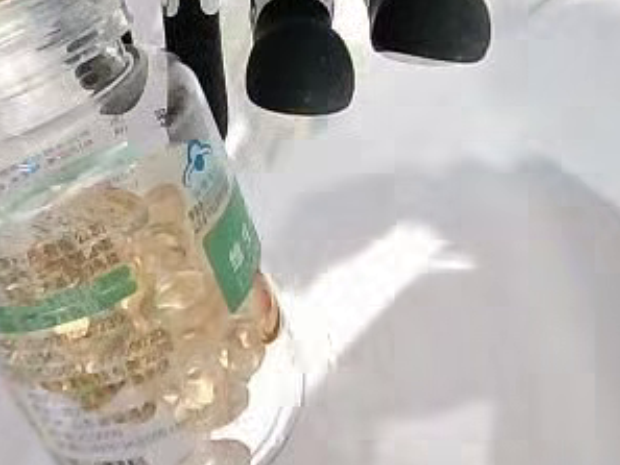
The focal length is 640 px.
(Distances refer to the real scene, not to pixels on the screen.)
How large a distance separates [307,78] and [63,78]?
0.143ft

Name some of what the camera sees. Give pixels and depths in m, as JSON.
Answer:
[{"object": "medicine bottle", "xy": [115, 307], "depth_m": 0.086}]

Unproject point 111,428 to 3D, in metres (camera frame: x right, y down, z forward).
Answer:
(-0.028, 0.027, 0.093)

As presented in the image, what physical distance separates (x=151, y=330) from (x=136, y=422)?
0.56 inches

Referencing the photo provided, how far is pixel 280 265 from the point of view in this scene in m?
0.22

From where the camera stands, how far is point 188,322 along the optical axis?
0.303 ft

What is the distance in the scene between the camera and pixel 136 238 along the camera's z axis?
3.31 inches

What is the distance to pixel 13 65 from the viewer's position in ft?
0.24

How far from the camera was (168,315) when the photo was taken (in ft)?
0.29

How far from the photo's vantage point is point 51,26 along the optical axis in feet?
0.24

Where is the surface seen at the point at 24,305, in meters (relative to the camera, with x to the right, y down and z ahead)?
(-0.037, 0.009, 0.082)

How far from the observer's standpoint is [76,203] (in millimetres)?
79

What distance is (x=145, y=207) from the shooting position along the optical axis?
0.08 m
